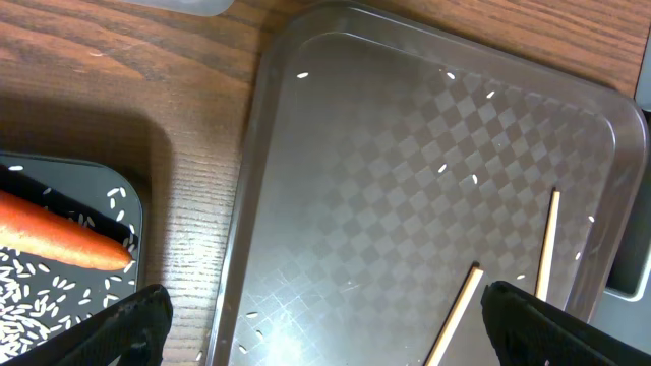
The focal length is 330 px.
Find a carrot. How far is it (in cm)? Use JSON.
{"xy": [37, 233], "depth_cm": 16.8}
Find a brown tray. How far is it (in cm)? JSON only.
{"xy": [421, 133], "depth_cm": 22.4}
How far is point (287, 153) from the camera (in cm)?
20.6
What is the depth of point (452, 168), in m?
0.233
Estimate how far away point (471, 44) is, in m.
0.214
